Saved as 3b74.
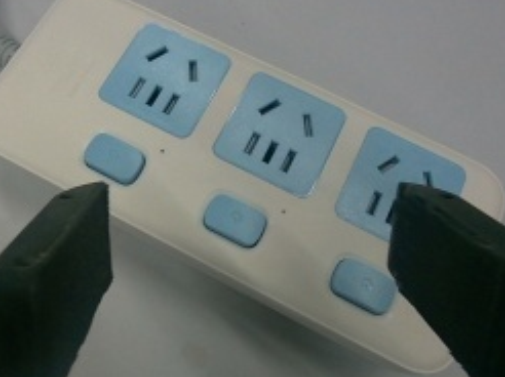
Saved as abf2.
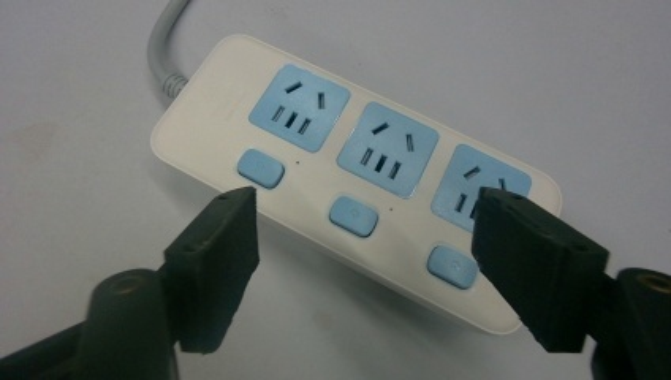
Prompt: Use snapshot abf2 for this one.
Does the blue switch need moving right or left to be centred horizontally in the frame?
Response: left

